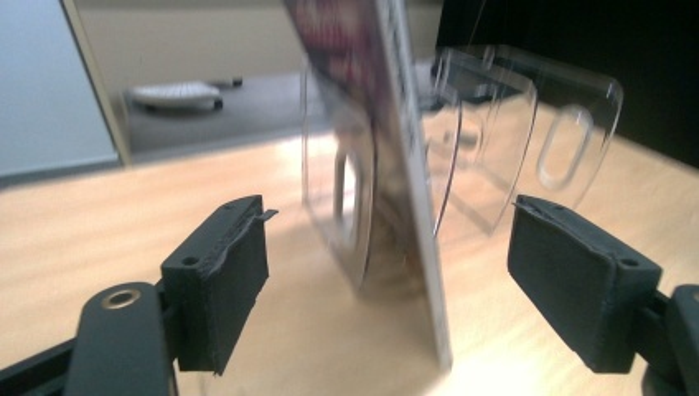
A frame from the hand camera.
the spot at (225, 124) z distance from camera: 178.6 cm
measured depth of the spot at (231, 75): 141.3 cm
true distance the spot at (231, 75) to the spot at (661, 73): 145.1 cm
